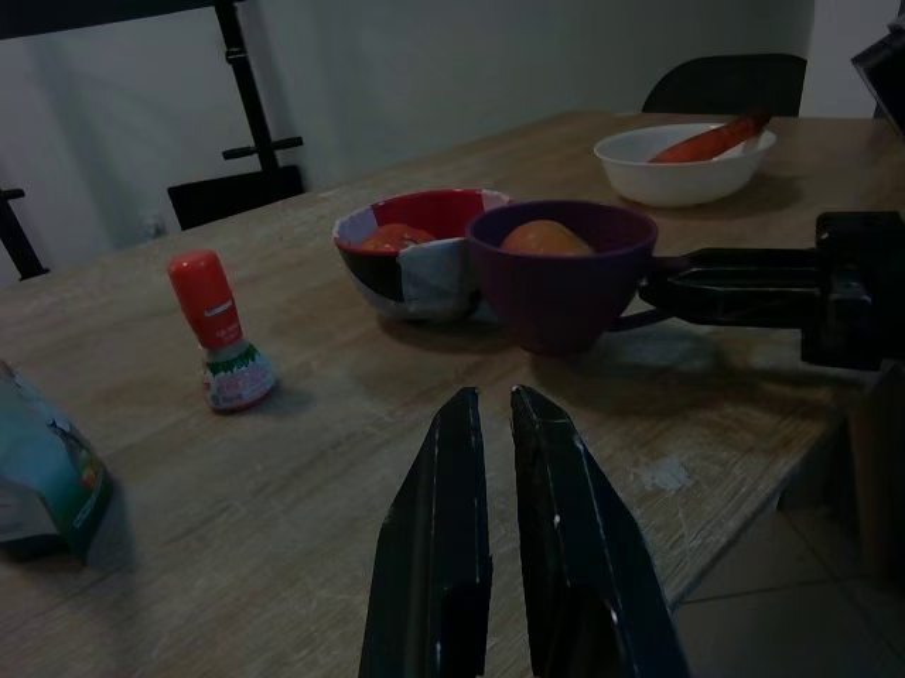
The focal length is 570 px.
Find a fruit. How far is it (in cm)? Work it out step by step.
Position in the image: (545, 236)
Endpoints: (510, 235), (582, 239)
Size in pixels = √((582 - 510)² + (239 - 235)²) = 72 px
Physical size ≈ 4.0 cm
Distance = focal length × physical size / size in pixels = 570 × 4.0 / 72 = 31.7 cm
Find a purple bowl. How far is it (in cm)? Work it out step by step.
Position in the image: (555, 302)
Endpoints: (480, 283), (649, 270)
Size in pixels = √((649 - 480)² + (283 - 270)²) = 169 px
Physical size ≈ 8.5 cm
Distance = focal length × physical size / size in pixels = 570 × 8.5 / 169 = 28.7 cm
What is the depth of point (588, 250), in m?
0.310
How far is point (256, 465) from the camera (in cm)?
29.2
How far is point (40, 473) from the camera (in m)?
0.230
